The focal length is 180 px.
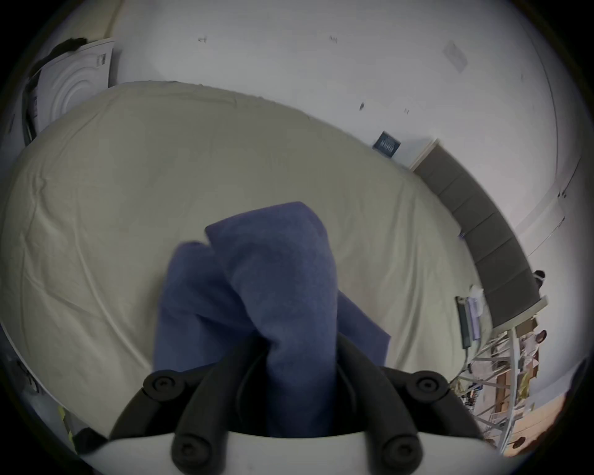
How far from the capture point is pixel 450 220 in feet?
2.172

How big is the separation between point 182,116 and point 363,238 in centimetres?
51.2

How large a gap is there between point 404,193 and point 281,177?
19.93 inches

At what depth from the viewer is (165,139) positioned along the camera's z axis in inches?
9.57

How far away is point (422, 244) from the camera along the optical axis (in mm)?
410

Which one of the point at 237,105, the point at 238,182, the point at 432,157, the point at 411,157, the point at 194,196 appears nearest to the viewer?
the point at 194,196

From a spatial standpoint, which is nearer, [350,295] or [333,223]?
[350,295]

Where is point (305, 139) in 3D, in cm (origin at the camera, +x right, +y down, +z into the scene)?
(2.4, -28.9, 46.5)

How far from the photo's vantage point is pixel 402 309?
0.249 meters

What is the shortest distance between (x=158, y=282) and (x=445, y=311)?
21.65 inches

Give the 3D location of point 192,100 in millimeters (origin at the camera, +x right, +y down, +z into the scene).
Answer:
(-341, -451, 390)

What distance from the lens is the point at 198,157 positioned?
0.250m

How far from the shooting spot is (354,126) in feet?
3.037

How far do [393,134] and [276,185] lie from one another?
44.60 inches

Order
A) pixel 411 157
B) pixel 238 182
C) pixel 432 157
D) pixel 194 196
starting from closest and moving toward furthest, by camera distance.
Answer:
pixel 194 196 < pixel 238 182 < pixel 432 157 < pixel 411 157

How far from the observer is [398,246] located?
346mm

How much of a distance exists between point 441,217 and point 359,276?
726 mm

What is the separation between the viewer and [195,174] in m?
0.227

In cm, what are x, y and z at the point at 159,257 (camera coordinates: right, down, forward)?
(-14.5, 2.0, 14.8)

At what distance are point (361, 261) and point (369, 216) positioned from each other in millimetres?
134

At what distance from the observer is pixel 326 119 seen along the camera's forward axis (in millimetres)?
892

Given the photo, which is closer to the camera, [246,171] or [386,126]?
[246,171]
